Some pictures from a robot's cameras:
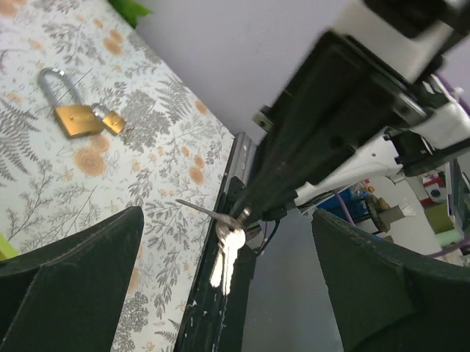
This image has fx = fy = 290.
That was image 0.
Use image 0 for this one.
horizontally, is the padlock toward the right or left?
left
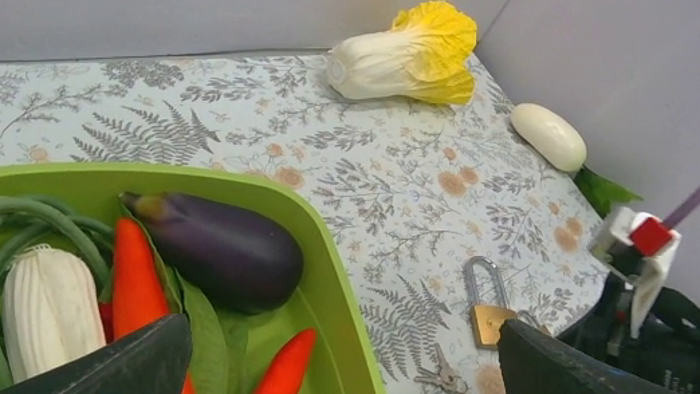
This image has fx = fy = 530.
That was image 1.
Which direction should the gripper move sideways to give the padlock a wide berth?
left
